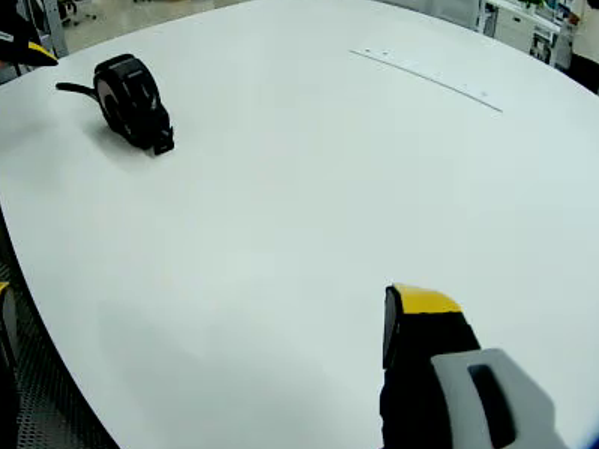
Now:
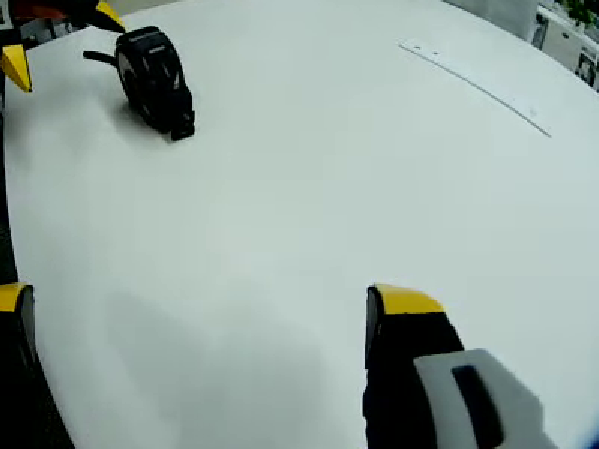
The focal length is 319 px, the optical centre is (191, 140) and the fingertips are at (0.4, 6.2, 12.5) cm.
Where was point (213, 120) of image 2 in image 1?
[191, 135]
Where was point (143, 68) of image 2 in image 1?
[124, 92]
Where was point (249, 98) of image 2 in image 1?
[220, 112]
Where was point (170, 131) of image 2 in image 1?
[152, 147]
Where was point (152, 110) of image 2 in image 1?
[133, 129]
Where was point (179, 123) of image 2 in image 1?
[159, 140]
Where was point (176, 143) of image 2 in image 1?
[158, 157]
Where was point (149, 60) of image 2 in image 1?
[129, 84]
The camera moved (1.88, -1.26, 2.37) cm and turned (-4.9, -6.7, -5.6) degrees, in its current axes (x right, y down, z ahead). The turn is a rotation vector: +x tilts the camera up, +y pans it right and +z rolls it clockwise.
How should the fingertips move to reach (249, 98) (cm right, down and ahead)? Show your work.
Same point in image 1: (220, 112)
Lens distortion: too large to triangulate
Depth by eye ≈ 33.4 cm
Right of the camera ≈ 6.3 cm
Down from the camera ≈ -4.5 cm
Offset = (right, down, depth) − fingertips = (6.3, -4.5, 33.4) − (0.4, 6.2, 12.5) = (5.9, -10.7, 20.9) cm
Would closing now pinch that exact spot? no
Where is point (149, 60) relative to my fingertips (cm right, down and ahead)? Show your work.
Same point in image 1: (129, 84)
Lens distortion: small
With the camera's turn undone = (129, 84) rotated by (4.9, 6.7, 5.6) degrees = (173, 52)
Parallax in x = 173 − 149 = 24 px
Pixels from centre = 173 − 191 = -18 px
Depth = (focal length × move right − pixels from centre × move ahead) ÷ parallax = (319 × 1.88 − (-18) × 2.37) ÷ 24 = (599.72 − (-42.66)) ÷ 24 = 642.38 ÷ 24 = 26.8 cm
Right of the camera ≈ -3.6 cm
Down from the camera ≈ -6.9 cm
Offset = (right, down, depth) − fingertips = (-3.6, -6.9, 26.8) − (0.4, 6.2, 12.5) = (-4.0, -13.1, 14.3) cm
Would closing now pinch that exact spot? no
